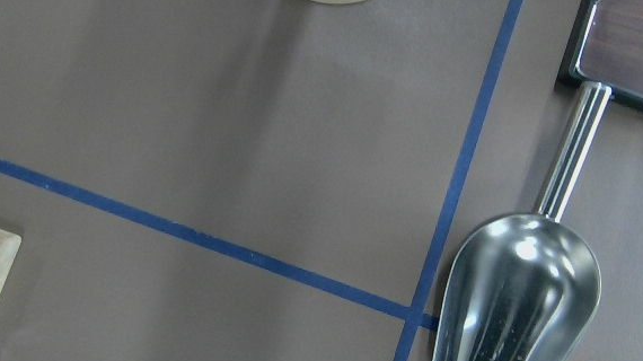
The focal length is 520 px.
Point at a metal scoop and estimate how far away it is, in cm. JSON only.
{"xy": [523, 282], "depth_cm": 34.5}
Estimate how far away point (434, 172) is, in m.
0.392
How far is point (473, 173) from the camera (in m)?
0.392
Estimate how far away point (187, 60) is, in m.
0.402
